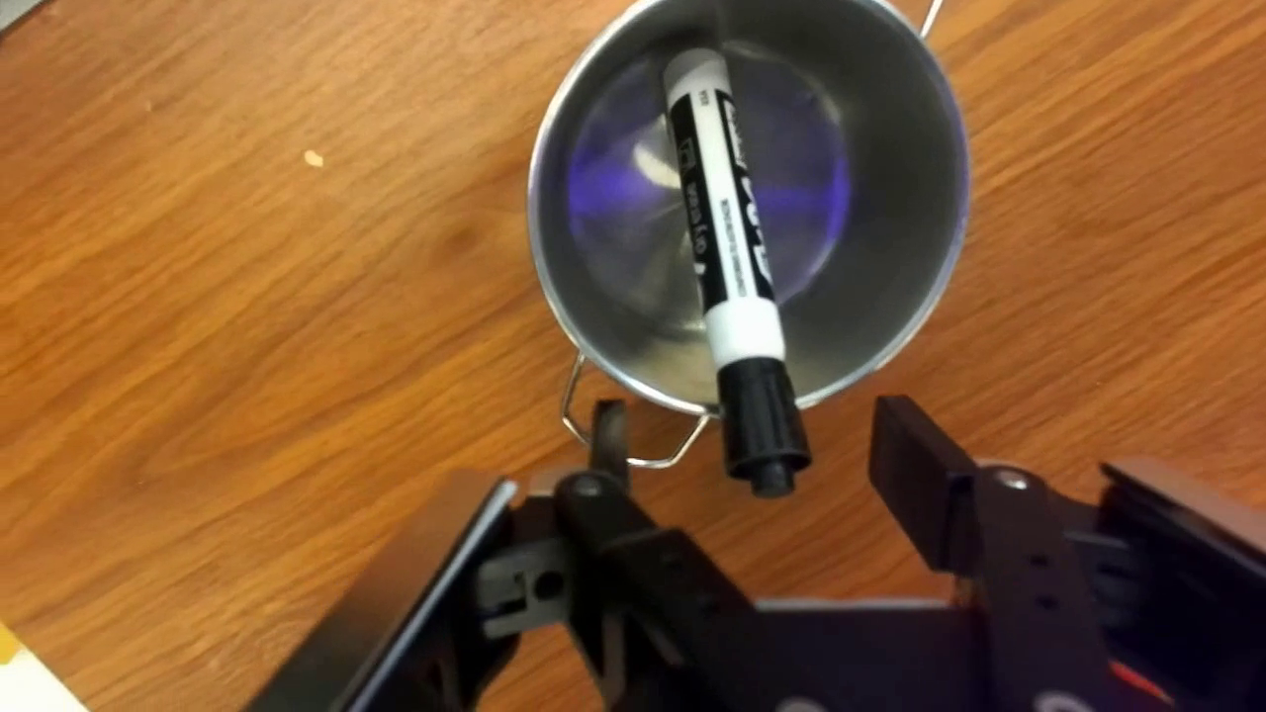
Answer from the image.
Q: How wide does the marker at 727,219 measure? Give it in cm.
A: 1.6 centimetres
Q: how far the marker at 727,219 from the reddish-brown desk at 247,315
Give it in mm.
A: 162 millimetres
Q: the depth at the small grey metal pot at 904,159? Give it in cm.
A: 17.6 centimetres
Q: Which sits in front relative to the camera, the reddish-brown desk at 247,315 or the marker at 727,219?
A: the marker
